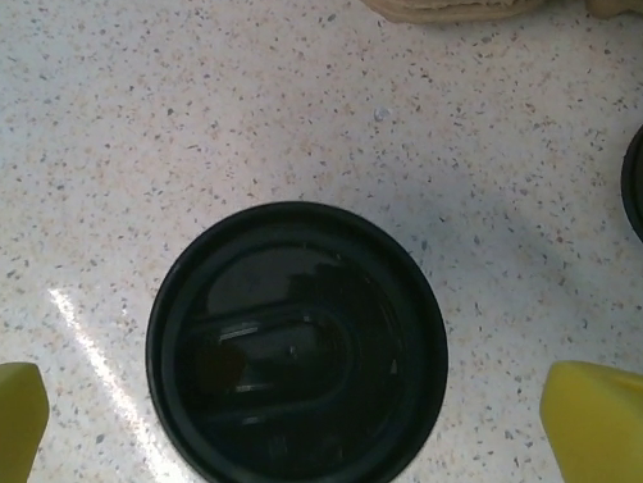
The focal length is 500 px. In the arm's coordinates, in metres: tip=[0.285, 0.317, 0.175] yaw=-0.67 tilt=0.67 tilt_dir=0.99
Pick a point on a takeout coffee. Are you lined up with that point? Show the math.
Takeout coffee: at (296, 351)
Going straight down, the gripper lands at: (302, 363)
Offset right in the picture ≈ -0.002 m
Offset up in the picture ≈ 0.002 m
Picture right, in the arm's axes = (cos(yaw), sin(yaw)) = (cos(-0.67), sin(-0.67)) = (0.784, -0.621)
Picture up, in the arm's axes = (-sin(yaw), cos(yaw)) = (0.621, 0.784)
Move = offset right * picture right + offset up * picture up = -0.002 * (0.784, -0.621) + 0.002 * (0.621, 0.784) = (0.000, 0.003) m
Target = tip + move = (0.285, 0.317) + (0.000, 0.003) = (0.285, 0.320) m
Length of the move = sqrt(0.000^2 + 0.003^2) = 0.003 m
Lined up (within 0.02 m)? 0.003 < 0.02, so yes
